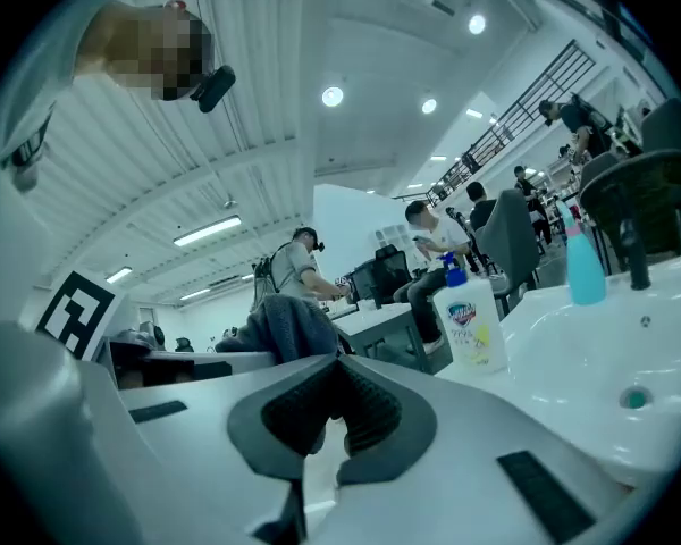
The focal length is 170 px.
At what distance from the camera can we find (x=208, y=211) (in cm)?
226.4

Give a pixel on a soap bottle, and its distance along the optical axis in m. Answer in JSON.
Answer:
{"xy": [472, 320], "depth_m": 0.203}

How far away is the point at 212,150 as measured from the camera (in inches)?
55.07

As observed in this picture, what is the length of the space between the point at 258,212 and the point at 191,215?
1.134 meters

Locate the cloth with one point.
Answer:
(285, 325)

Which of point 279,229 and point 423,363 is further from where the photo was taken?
point 279,229

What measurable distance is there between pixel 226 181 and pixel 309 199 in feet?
4.318

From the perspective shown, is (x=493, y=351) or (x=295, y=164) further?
(x=295, y=164)

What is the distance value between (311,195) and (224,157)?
4.667 ft

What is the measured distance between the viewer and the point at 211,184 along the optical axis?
72.57 inches

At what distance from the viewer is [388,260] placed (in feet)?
8.271

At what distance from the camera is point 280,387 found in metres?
0.064

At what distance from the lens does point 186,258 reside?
115.75 inches

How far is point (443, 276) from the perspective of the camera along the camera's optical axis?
1.220 meters

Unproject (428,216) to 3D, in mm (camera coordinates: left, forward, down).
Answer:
(-753, 1337, -482)

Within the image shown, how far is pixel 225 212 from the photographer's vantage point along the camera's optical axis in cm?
248.2

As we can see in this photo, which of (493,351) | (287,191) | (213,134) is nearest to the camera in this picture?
(493,351)

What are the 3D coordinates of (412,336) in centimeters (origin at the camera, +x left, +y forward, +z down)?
(-42.4, 93.0, 37.8)

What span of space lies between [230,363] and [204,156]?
2.372 metres
